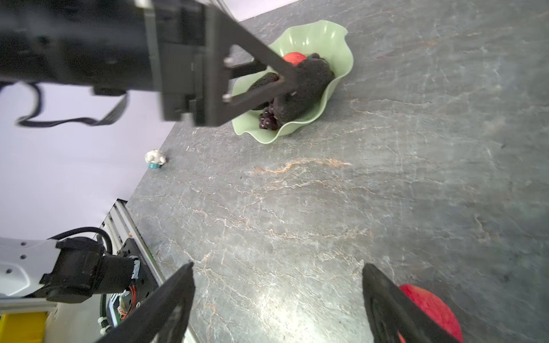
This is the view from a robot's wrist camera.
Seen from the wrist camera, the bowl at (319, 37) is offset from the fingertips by 7.7 centimeters right.
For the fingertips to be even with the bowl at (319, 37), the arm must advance 32.5 centimeters.
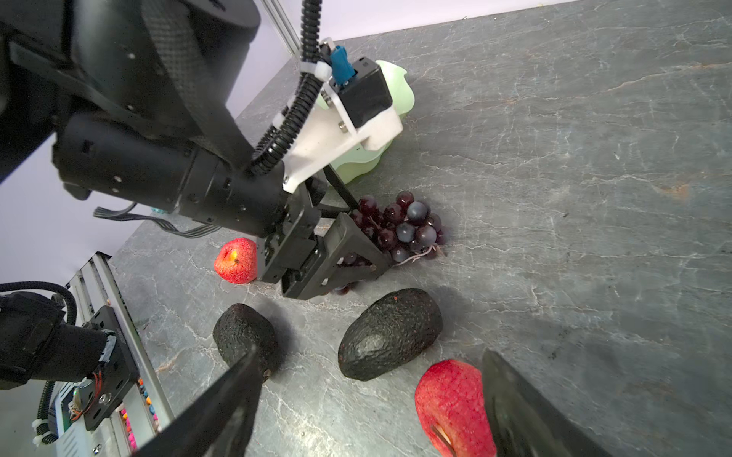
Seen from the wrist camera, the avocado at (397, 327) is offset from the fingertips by 2.3 centimeters right.
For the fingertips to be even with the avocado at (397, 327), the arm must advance 7.5 centimeters.
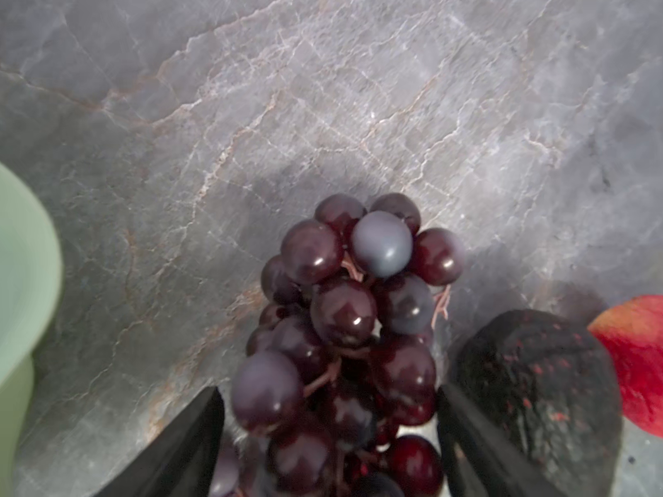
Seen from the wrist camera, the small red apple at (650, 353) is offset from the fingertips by 12.7 centimeters right.
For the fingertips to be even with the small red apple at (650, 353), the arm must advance 1.5 centimeters.
